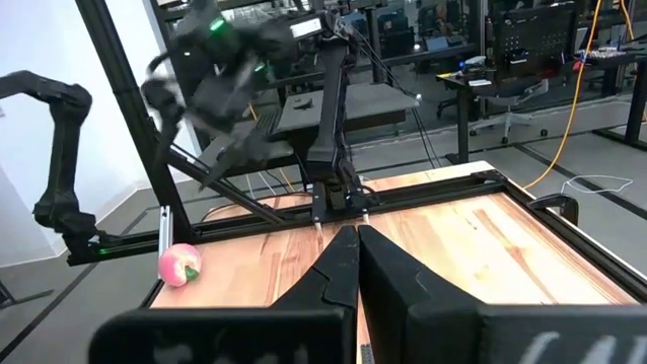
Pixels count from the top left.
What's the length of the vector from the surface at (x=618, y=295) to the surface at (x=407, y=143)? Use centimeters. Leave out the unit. 334.0
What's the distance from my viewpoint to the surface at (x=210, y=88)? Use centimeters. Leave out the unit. 41.7
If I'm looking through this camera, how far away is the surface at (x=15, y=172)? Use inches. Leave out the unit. 93.9
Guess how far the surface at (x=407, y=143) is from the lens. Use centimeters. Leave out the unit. 366.1
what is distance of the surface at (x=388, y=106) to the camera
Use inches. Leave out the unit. 42.1
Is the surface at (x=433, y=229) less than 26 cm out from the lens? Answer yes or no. no
